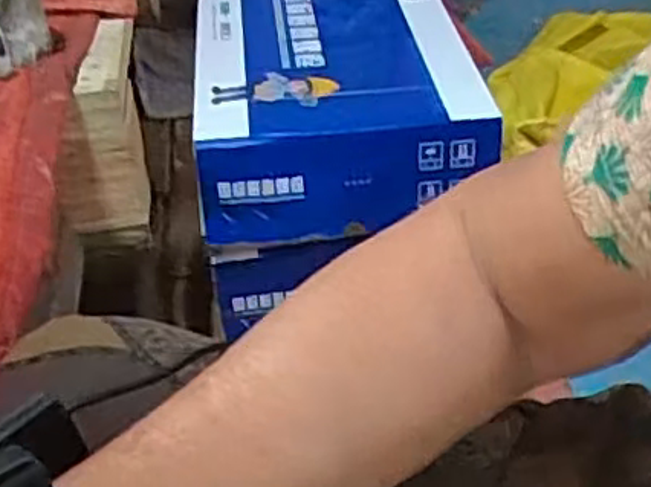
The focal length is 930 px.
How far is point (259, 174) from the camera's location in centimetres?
86.8

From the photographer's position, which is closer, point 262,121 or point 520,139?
point 262,121

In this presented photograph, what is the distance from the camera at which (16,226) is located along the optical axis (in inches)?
23.78

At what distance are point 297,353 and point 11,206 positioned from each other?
0.337 metres

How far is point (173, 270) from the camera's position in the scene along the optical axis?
1.319 m

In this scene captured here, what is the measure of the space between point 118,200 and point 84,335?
0.392 metres

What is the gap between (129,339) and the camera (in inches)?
17.56

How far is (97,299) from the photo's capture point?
132.6 cm

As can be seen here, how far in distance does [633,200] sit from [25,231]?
42.6cm

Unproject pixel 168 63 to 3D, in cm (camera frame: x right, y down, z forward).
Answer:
(-31.9, -36.7, 188.5)

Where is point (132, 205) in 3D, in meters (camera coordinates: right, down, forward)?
(-0.174, -0.034, 0.837)

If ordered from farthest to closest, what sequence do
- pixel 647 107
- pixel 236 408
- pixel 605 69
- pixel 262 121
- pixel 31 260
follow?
pixel 605 69 → pixel 262 121 → pixel 31 260 → pixel 236 408 → pixel 647 107

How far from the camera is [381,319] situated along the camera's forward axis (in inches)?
14.11

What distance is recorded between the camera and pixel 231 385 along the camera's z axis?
34.2 cm

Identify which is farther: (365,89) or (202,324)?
(202,324)

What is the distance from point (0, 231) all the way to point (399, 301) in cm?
33.4

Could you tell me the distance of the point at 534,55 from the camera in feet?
5.482

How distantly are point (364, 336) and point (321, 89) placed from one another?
597 mm

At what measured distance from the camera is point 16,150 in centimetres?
66.3

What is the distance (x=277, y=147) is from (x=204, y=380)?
0.538m

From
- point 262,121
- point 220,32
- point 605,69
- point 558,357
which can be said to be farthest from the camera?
point 605,69

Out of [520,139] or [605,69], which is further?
[605,69]

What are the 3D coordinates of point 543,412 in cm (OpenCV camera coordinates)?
(11.0, 8.6, 47.0)
